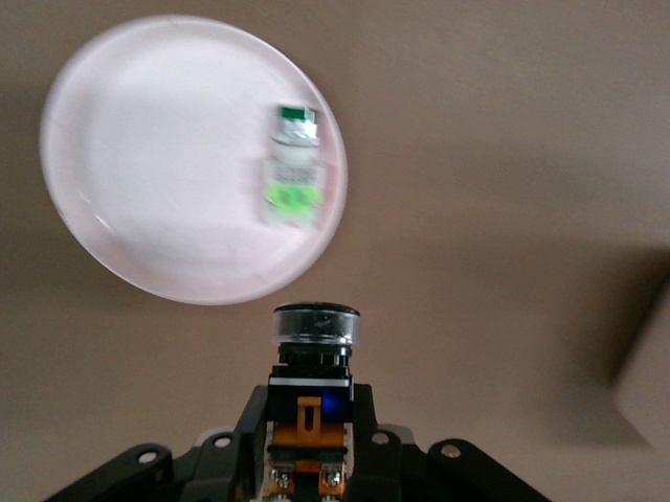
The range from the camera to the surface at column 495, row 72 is 28.6 cm.
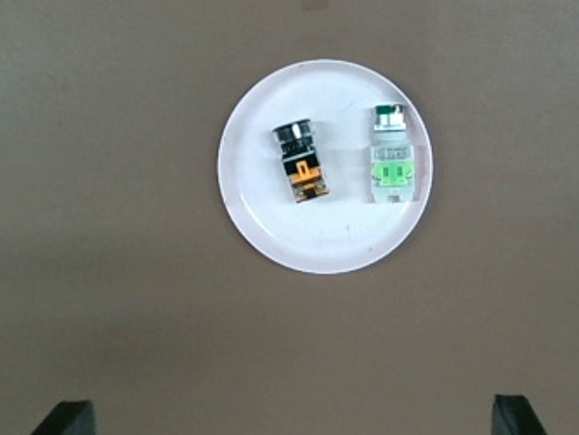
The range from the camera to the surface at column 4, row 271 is 63.2 cm.
